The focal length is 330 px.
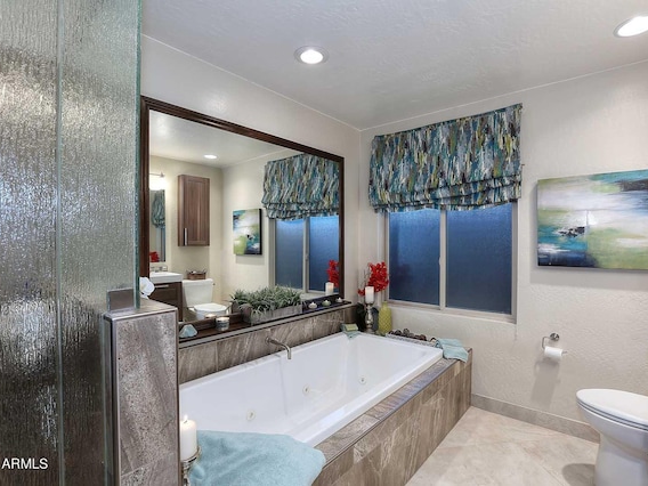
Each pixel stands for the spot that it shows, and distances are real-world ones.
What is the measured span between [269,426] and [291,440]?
41.0 inches

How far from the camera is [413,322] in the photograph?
318 cm

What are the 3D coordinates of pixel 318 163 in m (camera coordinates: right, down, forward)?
(-0.04, -0.73, 3.09)

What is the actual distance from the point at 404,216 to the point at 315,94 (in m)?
1.44

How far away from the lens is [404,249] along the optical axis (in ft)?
11.0

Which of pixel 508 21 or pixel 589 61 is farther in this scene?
pixel 589 61

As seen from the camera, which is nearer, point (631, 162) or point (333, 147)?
point (631, 162)

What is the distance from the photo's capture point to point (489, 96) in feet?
8.70

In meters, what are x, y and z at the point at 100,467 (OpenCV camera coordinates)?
(-0.49, 0.49, 0.75)

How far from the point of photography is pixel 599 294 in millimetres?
2275

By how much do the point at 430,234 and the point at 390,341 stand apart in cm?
107

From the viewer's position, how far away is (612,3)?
1.57 metres

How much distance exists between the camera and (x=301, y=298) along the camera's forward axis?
9.69 ft

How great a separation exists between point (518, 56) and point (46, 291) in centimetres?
257

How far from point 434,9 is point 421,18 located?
8cm

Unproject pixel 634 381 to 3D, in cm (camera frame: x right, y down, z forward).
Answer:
(205, 91, 217)

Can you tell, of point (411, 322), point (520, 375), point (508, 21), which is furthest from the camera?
point (411, 322)

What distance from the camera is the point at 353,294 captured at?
346 centimetres

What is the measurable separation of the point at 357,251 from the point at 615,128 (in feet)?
7.36

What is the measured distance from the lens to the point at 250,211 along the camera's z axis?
2.62m

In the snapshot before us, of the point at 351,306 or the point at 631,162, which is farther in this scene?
the point at 351,306

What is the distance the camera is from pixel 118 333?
0.74 meters

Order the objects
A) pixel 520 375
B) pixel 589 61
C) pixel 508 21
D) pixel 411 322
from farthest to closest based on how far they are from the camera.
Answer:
1. pixel 411 322
2. pixel 520 375
3. pixel 589 61
4. pixel 508 21
